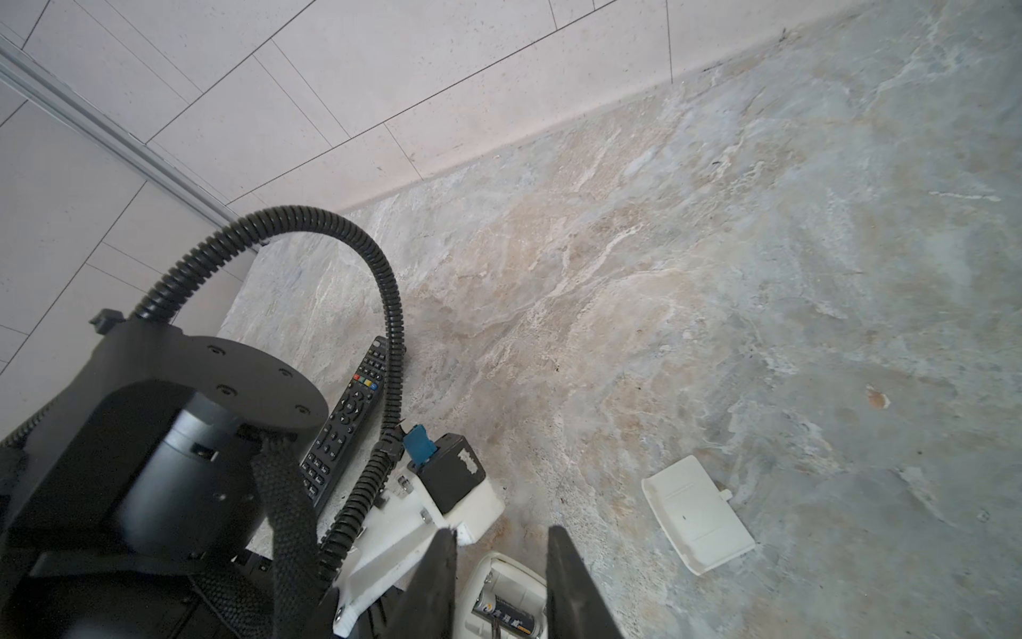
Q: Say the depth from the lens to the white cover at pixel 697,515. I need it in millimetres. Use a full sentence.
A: The depth of the white cover at pixel 697,515 is 197 mm.
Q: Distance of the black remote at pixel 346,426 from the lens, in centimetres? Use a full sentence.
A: The distance between the lens and the black remote at pixel 346,426 is 33.4 cm.
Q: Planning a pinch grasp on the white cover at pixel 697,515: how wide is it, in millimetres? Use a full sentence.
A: The true width of the white cover at pixel 697,515 is 39 mm.
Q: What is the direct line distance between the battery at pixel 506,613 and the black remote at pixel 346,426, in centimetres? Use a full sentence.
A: In the real scene, the battery at pixel 506,613 and the black remote at pixel 346,426 are separated by 20.7 cm, point to point.
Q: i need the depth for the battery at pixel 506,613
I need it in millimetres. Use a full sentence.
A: From the lens, the battery at pixel 506,613 is about 202 mm away.
